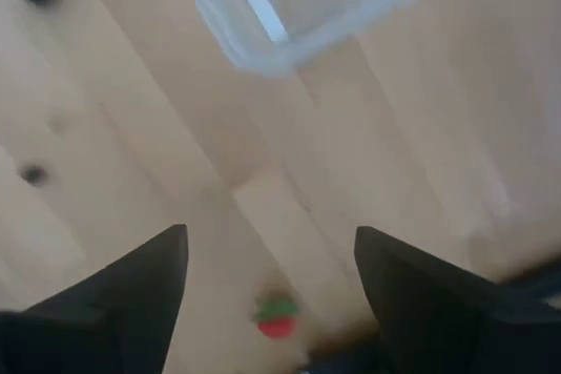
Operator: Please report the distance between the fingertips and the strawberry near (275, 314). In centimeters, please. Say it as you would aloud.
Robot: twenty-two centimetres
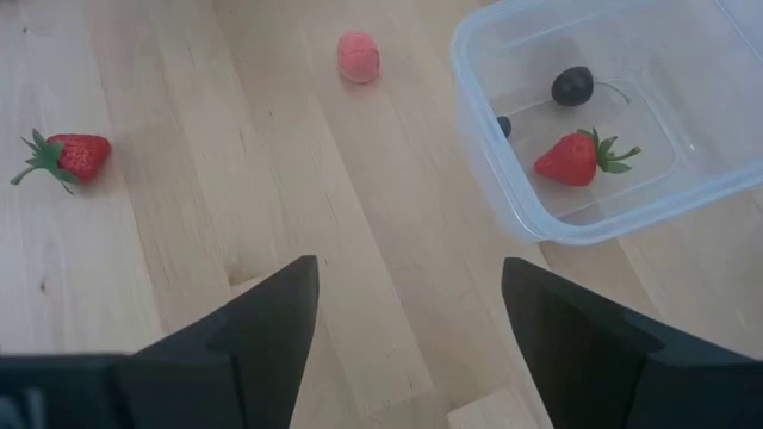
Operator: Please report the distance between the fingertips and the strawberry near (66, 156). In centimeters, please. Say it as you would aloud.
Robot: twenty-six centimetres
